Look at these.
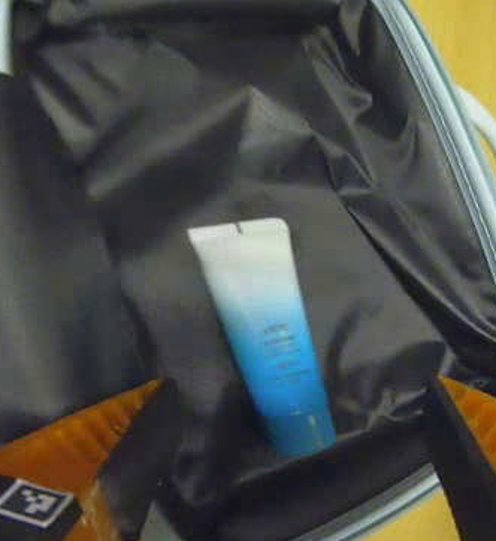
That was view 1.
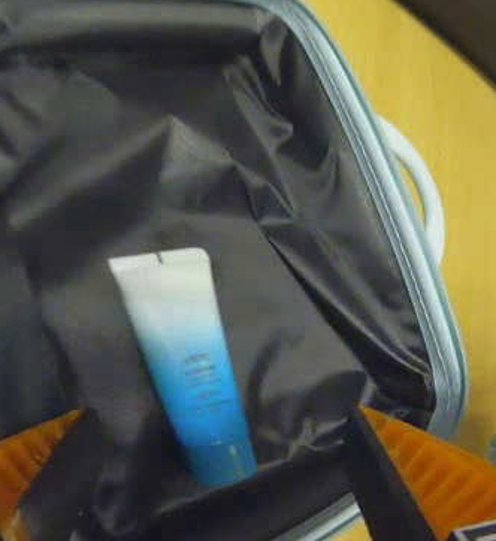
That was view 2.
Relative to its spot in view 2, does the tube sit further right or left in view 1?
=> Right
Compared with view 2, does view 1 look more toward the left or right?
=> Left
